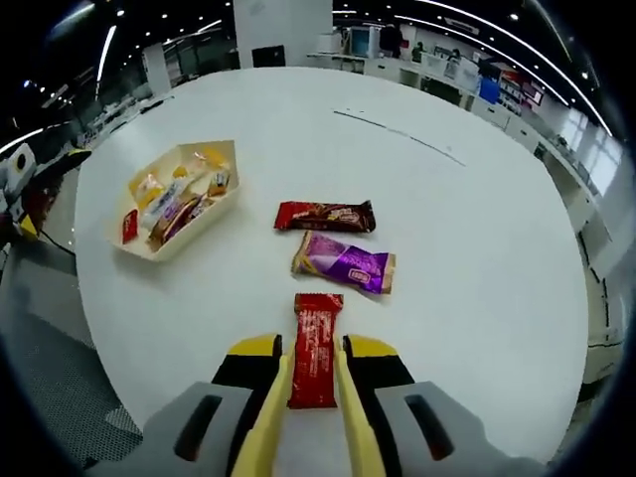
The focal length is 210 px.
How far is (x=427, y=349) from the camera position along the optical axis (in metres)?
0.138

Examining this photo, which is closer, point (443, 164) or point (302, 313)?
point (302, 313)

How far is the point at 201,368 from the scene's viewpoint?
13.0cm

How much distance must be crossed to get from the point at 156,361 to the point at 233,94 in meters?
0.737

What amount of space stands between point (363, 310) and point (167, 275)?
0.191 meters

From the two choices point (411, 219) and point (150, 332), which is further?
point (411, 219)

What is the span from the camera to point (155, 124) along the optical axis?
46.7cm

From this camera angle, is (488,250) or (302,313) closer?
(302,313)

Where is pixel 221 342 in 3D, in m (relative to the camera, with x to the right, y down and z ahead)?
(-0.075, 0.079, 0.144)

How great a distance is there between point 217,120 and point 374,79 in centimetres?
72.3

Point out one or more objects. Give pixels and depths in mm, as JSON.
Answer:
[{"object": "white round table", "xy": [477, 248], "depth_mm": 192}, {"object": "cream tray", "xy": [181, 201], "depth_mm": 200}, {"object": "purple packet", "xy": [344, 264], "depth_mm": 170}, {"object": "dark red bar", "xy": [325, 215], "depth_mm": 201}]

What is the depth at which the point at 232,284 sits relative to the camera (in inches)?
6.81

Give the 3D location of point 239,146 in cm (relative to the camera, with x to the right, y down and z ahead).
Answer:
(-12.3, -16.1, 30.5)

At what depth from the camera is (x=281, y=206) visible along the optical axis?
215 mm

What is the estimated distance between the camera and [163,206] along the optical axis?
0.202 m

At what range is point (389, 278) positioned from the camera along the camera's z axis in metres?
0.167

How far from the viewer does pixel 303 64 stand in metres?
1.979

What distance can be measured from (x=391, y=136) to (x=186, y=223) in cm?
35.3
